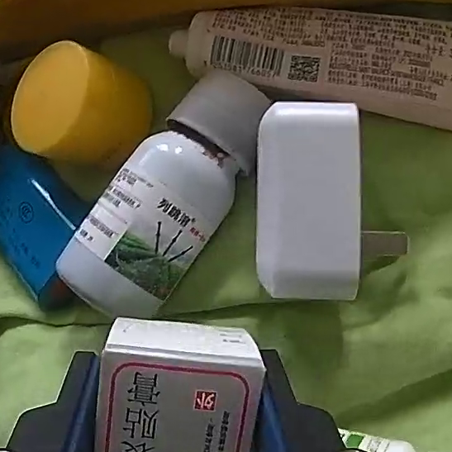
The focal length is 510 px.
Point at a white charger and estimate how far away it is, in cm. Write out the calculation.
Location: (306, 194)
Endpoints: (332, 102), (332, 299)
Span in pixels = 299 - 102 = 197 px
Real span ≈ 4.7 cm
Distance = focal length · real span / span in pixels = 510 · 4.7 / 197 = 12.2 cm
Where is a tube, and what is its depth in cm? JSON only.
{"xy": [340, 58], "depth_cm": 14.2}
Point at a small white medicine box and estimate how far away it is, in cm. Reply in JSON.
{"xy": [174, 442], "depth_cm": 9.8}
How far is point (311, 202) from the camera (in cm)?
11.6
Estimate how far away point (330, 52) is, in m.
0.143
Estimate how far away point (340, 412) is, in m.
0.125
